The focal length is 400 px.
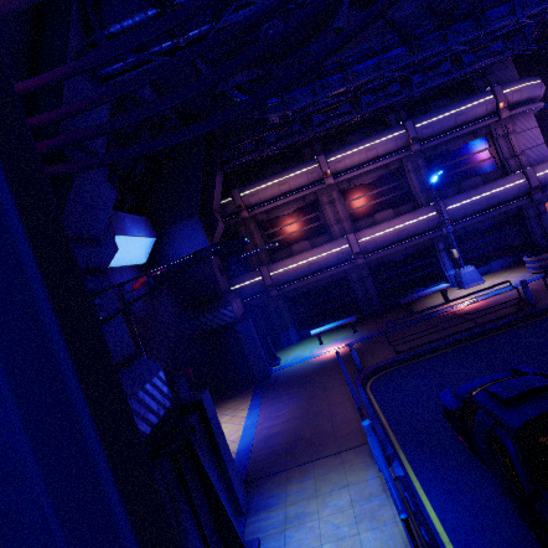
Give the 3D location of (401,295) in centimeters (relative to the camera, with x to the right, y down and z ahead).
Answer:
(716, 115, 2292)

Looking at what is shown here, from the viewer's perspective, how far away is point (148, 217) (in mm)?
18117

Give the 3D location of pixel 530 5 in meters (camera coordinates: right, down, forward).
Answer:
(9.17, -9.66, 14.00)

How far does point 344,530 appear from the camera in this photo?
7.65 m

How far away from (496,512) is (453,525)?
0.74 meters

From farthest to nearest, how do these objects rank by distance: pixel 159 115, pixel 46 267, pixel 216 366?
pixel 216 366 > pixel 159 115 > pixel 46 267

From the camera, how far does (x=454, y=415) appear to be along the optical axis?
315 inches

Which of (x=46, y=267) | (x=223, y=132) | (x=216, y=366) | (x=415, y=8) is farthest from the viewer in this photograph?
(x=223, y=132)

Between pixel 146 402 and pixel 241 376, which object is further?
pixel 241 376

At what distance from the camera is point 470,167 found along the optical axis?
22.3m

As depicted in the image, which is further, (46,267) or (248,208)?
(248,208)

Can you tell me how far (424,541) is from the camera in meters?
6.79

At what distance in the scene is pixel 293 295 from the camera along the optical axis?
23.2 meters

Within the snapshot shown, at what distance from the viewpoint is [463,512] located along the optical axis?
734cm

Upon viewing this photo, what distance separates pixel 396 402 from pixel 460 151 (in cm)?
1621

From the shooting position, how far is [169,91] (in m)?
15.1

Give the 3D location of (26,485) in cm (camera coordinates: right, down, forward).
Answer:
(-251, 212, 406)

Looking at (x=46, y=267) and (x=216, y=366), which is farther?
(x=216, y=366)

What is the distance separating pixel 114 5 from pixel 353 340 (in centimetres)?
1634

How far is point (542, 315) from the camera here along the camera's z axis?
14.6 metres

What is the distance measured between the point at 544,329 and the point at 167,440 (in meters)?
12.4

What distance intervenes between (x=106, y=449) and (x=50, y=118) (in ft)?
12.5

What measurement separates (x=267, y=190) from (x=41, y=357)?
21.3 metres
